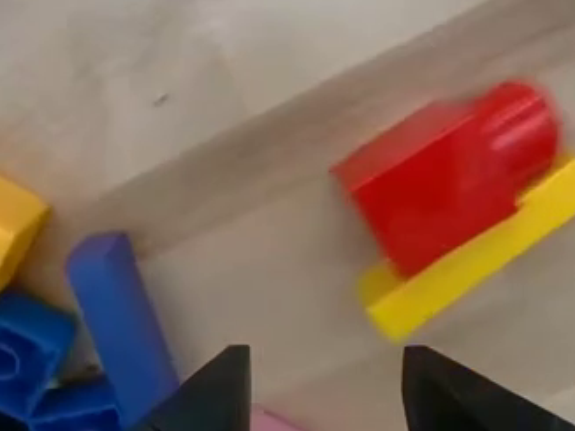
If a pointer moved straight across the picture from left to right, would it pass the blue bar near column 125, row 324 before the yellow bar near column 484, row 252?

yes

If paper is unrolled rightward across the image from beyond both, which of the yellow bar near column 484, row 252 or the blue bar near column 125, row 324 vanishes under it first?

the blue bar

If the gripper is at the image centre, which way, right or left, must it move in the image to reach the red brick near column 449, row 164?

right

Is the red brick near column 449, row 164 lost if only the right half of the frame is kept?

no

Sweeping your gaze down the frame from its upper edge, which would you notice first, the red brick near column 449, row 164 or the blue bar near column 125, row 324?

the red brick

